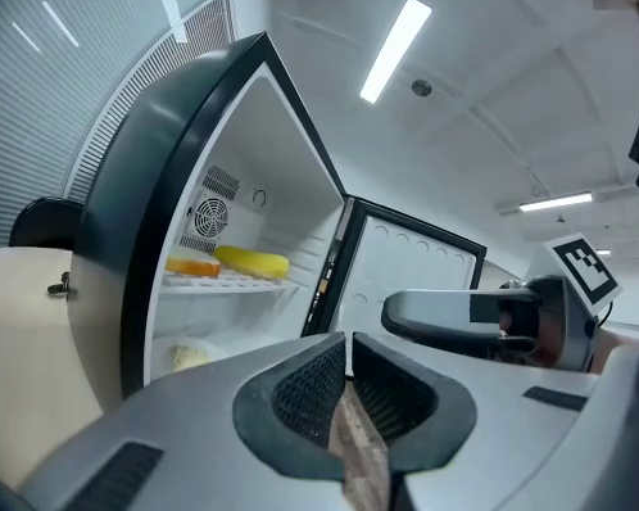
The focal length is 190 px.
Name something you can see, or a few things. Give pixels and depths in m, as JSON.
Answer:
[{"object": "corn", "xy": [253, 262], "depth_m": 0.381}]

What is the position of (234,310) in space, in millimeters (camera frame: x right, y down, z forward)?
(-231, 149, 510)

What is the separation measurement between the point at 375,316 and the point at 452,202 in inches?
135.57

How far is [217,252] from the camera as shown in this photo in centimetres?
38.0

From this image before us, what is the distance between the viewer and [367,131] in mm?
2692

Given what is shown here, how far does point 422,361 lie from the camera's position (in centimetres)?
7.0

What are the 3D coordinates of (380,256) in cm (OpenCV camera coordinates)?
(14.9, 0.3, 46.0)

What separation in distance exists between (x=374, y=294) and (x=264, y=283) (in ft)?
0.84

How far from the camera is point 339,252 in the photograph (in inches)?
18.12

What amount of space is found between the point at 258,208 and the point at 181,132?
39.4cm

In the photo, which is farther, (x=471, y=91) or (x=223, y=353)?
(x=471, y=91)

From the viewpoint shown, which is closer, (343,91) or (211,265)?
(211,265)

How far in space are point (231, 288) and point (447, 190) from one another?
3671 millimetres

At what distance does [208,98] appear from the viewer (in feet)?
0.37

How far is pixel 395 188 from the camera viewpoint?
2830 mm

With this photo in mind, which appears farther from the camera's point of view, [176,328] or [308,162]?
[176,328]

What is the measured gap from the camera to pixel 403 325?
11.2 cm

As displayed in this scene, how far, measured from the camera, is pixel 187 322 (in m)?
0.39
